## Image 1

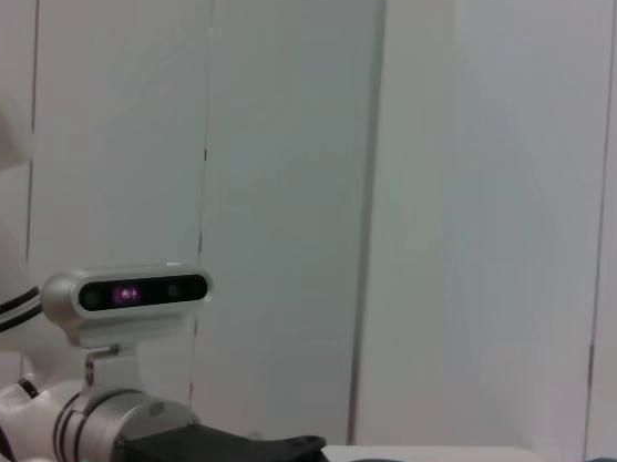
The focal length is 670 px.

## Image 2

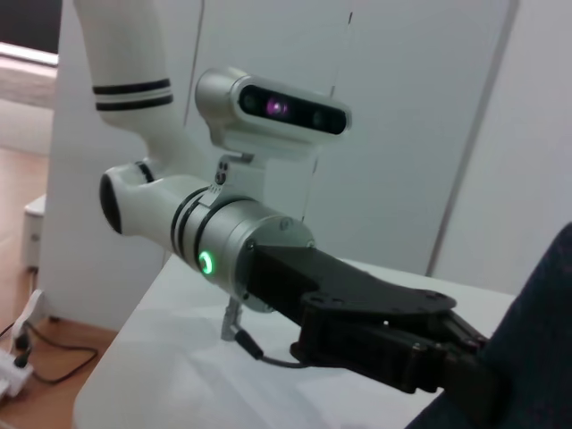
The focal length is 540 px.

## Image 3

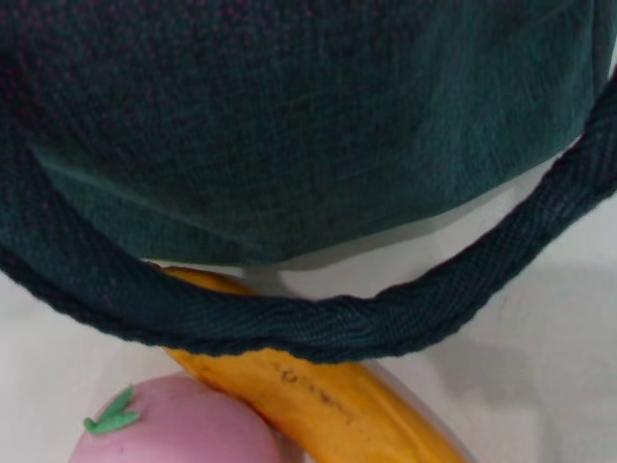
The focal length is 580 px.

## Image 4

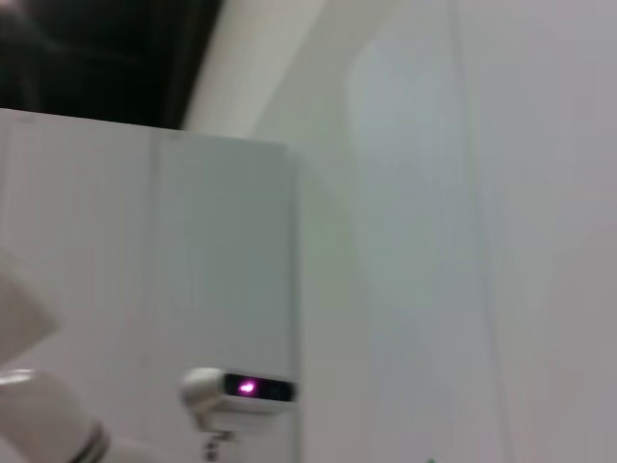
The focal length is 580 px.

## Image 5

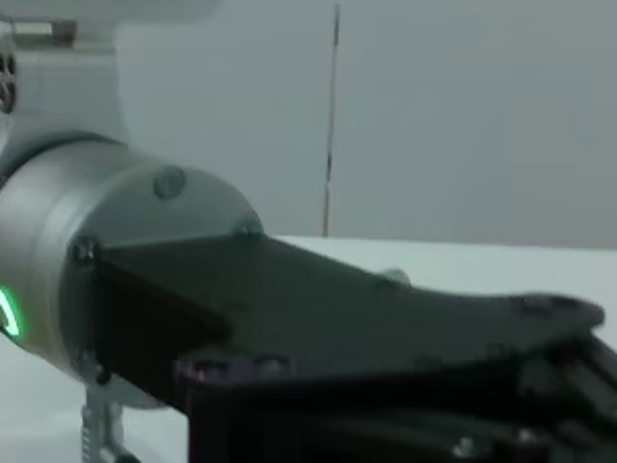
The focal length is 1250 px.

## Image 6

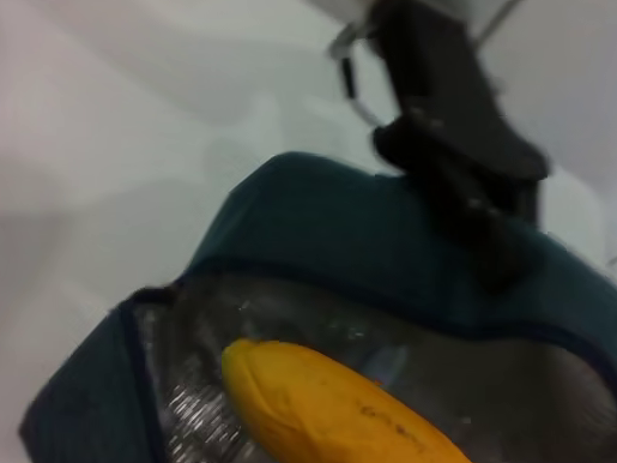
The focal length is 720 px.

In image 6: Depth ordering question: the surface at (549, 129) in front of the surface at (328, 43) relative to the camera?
No.
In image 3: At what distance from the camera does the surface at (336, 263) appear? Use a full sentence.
The image puts the surface at (336, 263) at a depth of 0.23 m.
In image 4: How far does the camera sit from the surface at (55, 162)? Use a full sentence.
Looking through the camera, the surface at (55, 162) is about 1.33 m away.
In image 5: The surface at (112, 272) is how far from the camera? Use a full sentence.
Relative to the camera, the surface at (112, 272) sits at a depth of 0.26 m.
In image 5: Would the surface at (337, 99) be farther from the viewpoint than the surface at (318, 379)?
Yes.
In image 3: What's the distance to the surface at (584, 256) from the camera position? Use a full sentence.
The surface at (584, 256) sits 0.22 m from the camera.
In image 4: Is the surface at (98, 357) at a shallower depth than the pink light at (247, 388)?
No.
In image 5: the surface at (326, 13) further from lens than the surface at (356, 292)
Yes.
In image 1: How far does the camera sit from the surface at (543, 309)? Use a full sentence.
The surface at (543, 309) sits 0.77 m from the camera.
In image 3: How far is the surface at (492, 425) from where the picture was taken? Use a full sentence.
The range from the camera to the surface at (492, 425) is 0.20 m.
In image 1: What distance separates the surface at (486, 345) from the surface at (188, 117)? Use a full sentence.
The actual distance between the surface at (486, 345) and the surface at (188, 117) is close to 0.75 m.
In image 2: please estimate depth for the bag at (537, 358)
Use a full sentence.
The camera is separated from the bag at (537, 358) by 0.18 m.
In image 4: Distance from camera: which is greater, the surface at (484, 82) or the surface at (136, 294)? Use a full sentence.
Of the surface at (484, 82) and the surface at (136, 294), the one sitting further away is the surface at (136, 294).
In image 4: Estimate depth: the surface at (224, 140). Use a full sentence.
The camera sees the surface at (224, 140) at a depth of 1.42 m.
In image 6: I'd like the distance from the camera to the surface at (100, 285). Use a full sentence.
The depth of the surface at (100, 285) is 0.46 m.
